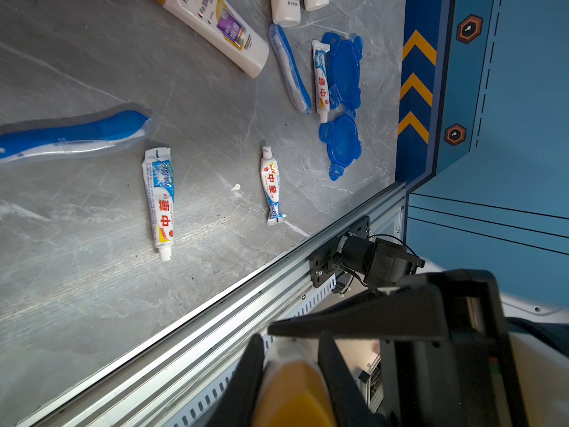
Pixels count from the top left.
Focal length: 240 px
Q1. How far off is the point at x=309, y=268 from whoever took this picture?
A) 17.3 inches
B) 37.8 inches
A1. A) 17.3 inches

Q2. If you stretched a string from the point at x=309, y=268 straight to the point at x=184, y=238, how long would it be?
A) 4.6 inches
B) 9.5 inches
C) 6.6 inches
A2. B) 9.5 inches

Q3. dist the point at x=170, y=372 to the point at x=350, y=196?
A) 15.6 inches
B) 27.0 inches
A3. A) 15.6 inches

Q4. Looking at this photo, is the point at x=518, y=326 or the point at x=350, y=196 farther from where the picture was taken?
A) the point at x=518, y=326
B) the point at x=350, y=196
A4. B) the point at x=350, y=196

